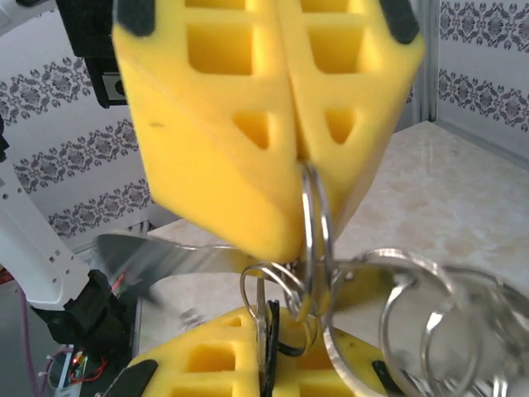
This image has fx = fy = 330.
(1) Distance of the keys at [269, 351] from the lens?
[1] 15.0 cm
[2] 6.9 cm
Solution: 2
